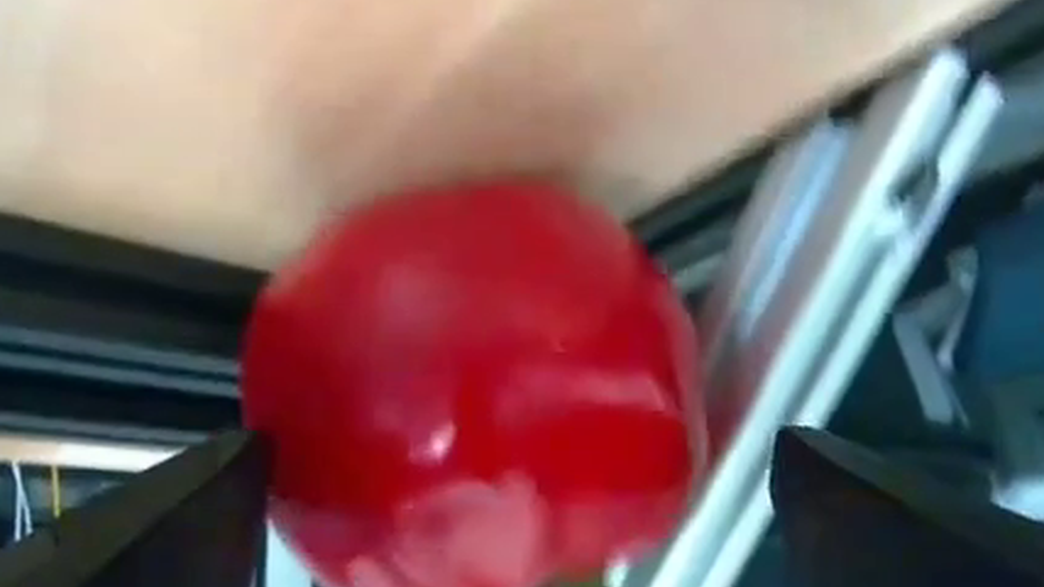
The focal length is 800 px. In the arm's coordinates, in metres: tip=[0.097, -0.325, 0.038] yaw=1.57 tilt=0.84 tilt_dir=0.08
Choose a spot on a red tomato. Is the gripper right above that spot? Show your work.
Red tomato: pixel (470, 385)
Going straight down, the gripper lands at: (530, 468)
Offset right in the image ≈ -0.008 m
Offset up in the image ≈ 0.014 m
Image right, in the arm's axes = (cos(yaw), sin(yaw)) = (cos(1.57), sin(1.57)) = (0.001, 1.000)
Image up, in the arm's axes = (-sin(yaw), cos(yaw)) = (-1.000, 0.001)
Move = offset right * image right + offset up * image up = -0.008 * (0.001, 1.000) + 0.014 * (-1.000, 0.001) = (-0.014, -0.008) m
New position = tip + move = (0.097, -0.325) + (-0.014, -0.008) = (0.083, -0.333) m
Length of the move = sqrt((-0.014)^2 + (-0.008)^2) = 0.016 m
Lined up (within 0.02 m)? 0.016 < 0.02, so yes
